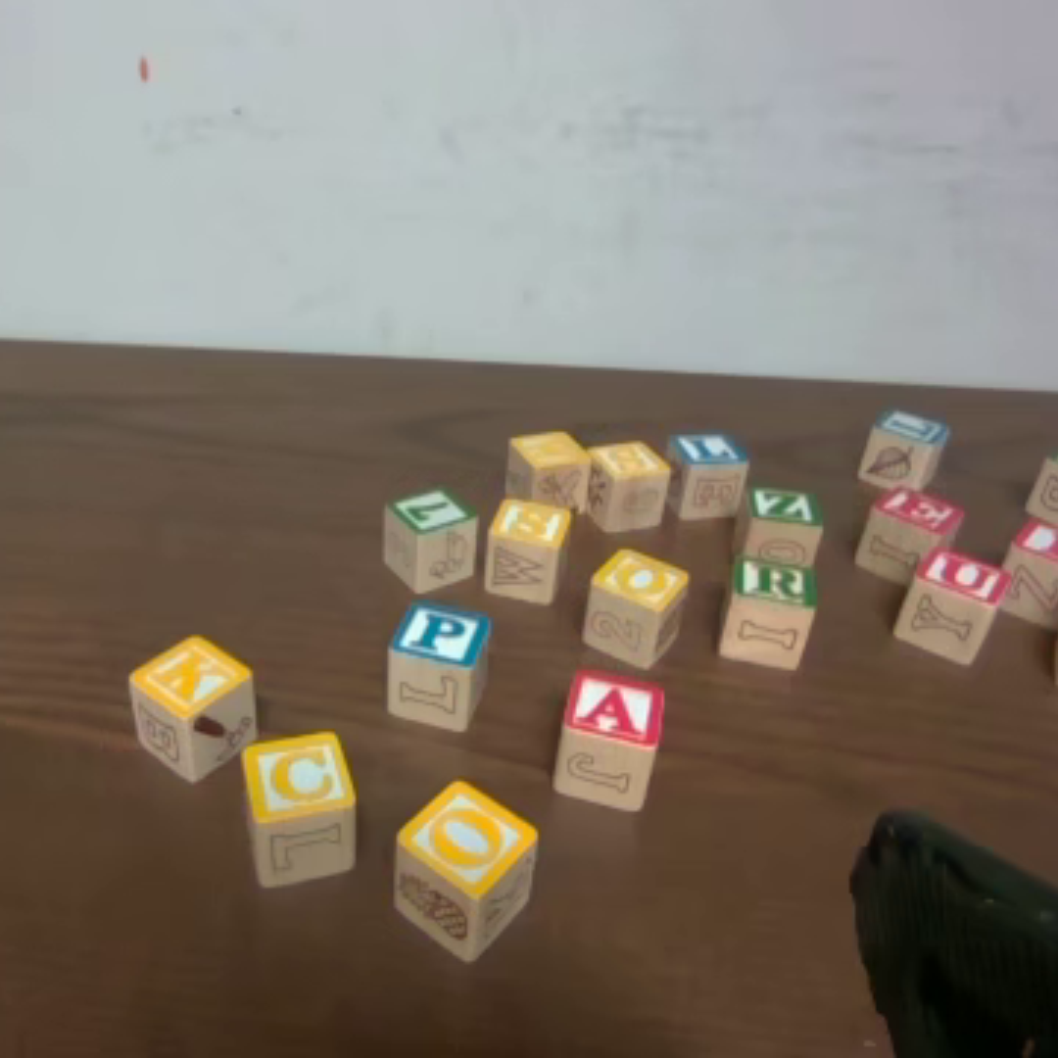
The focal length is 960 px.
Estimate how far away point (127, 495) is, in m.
0.474
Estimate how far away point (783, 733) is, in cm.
34.2
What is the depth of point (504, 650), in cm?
37.7
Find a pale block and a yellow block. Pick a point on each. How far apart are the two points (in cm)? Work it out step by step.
Pale block: at (301, 783), depth ~ 27.9 cm
Yellow block: at (189, 677), depth ~ 31.5 cm
Offset across the image ~ 4.7 cm
Depth offset = 31.5 - 27.9 = 3.6 cm
Straight-line distance = sqrt(offset across the image**2 + depth offset**2) = sqrt(4.7**2 + 3.6**2) = 5.9 cm
